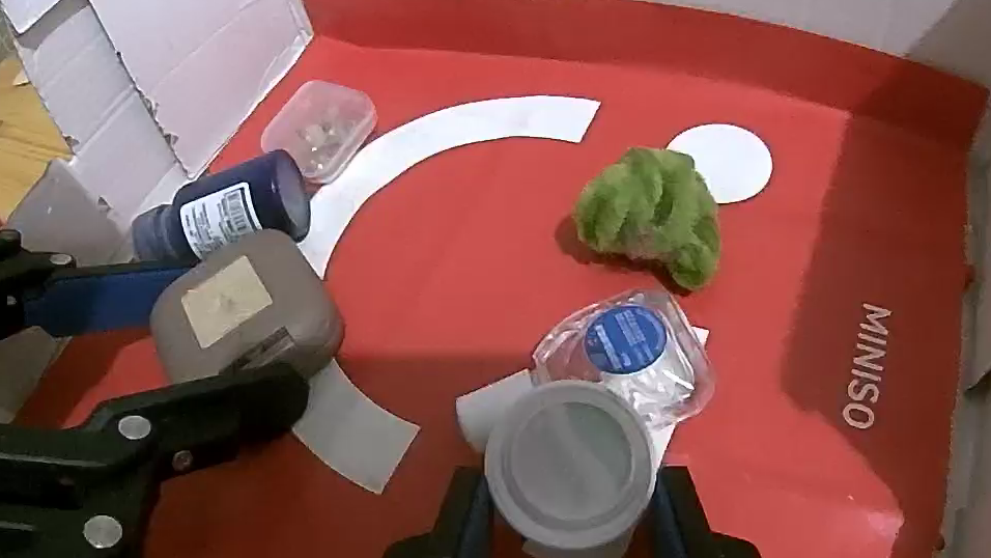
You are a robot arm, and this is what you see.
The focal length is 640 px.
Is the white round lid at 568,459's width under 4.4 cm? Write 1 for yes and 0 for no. 1
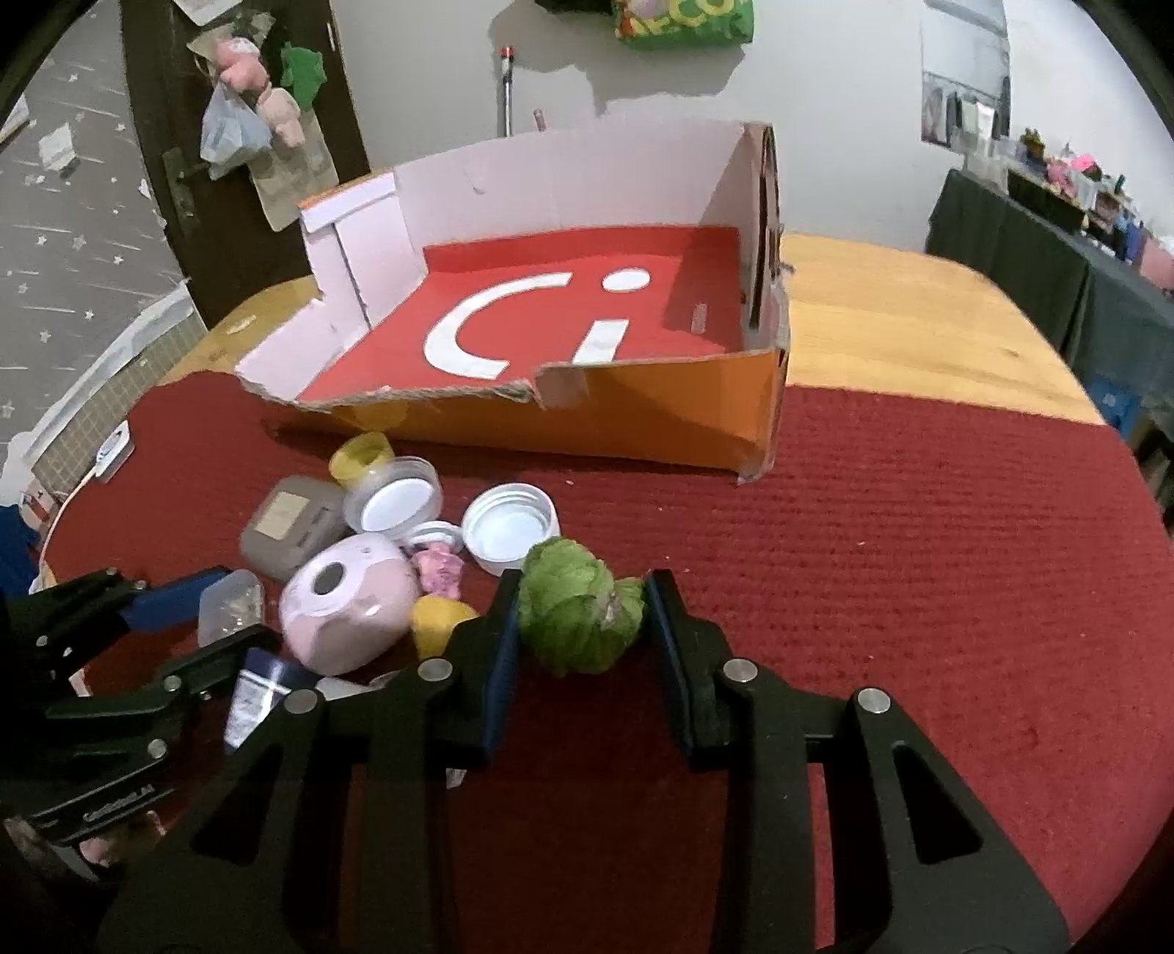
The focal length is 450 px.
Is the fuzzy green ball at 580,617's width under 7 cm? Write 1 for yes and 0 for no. 1
